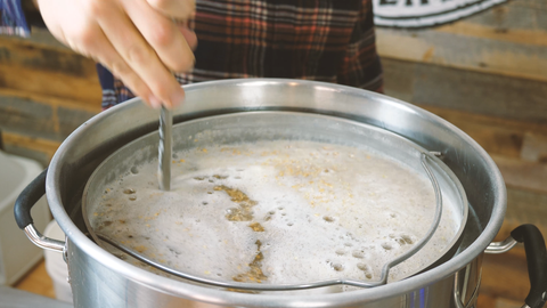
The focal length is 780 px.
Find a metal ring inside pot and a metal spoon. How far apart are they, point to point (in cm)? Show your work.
Metal ring inside pot: pixel (304, 132), depth: about 79.7 cm
Metal spoon: pixel (165, 148), depth: about 66.2 cm
Offset in the image plane: about 12.5 cm
Depth offset = 79.7 - 66.2 = 13.5 cm
Distance = sqrt(offset in the image plane^2 + depth offset^2) = sqrt(12.5^2 + 13.5^2) = 18.4 cm
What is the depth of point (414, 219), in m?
0.68
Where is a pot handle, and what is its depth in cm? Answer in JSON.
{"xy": [26, 216], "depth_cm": 59.6}
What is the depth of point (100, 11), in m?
0.55
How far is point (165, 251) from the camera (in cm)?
62.2
